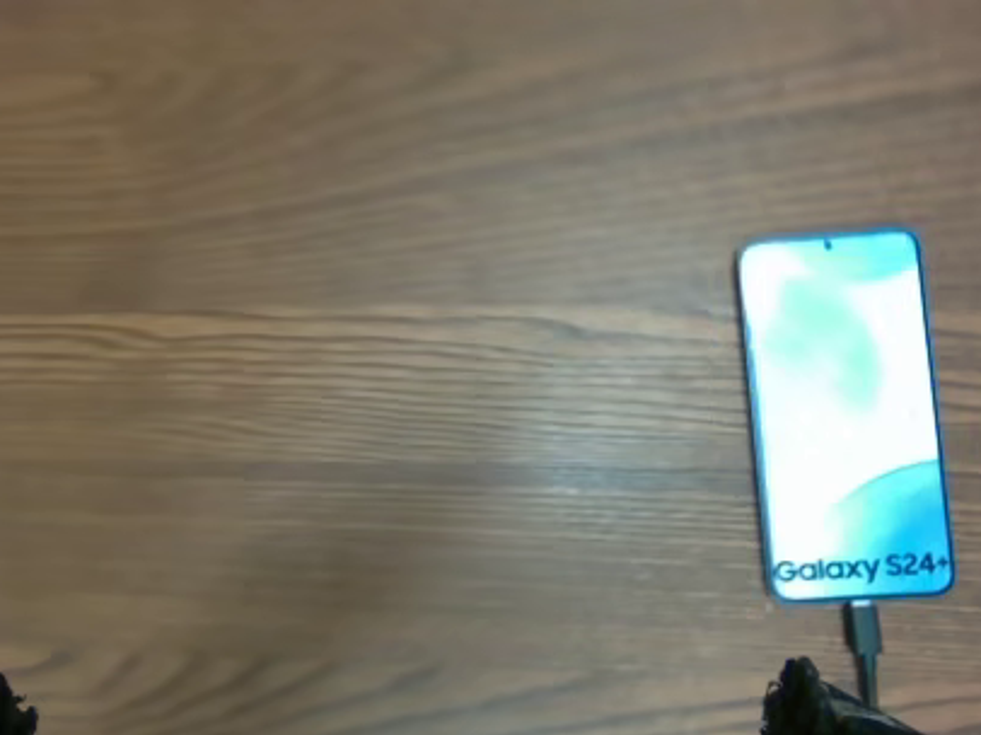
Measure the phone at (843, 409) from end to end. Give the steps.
True span ≈ 15.8 cm
Opposite edges: (825, 235), (863, 598)
Span in pixels = √((863 − 825)² + (598 − 235)²) = 365 px
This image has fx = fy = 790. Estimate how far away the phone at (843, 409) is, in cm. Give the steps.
Depth = focal length × true span / span in pixels = 790 × 15.8 / 365 = 34.2 cm
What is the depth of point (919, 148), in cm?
34.6
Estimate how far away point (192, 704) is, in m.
0.37
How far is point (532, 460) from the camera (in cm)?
35.8
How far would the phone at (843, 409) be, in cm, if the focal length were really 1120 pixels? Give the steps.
Depth = focal length × true span / span in pixels = 1120 × 15.8 / 365 = 48.5 cm
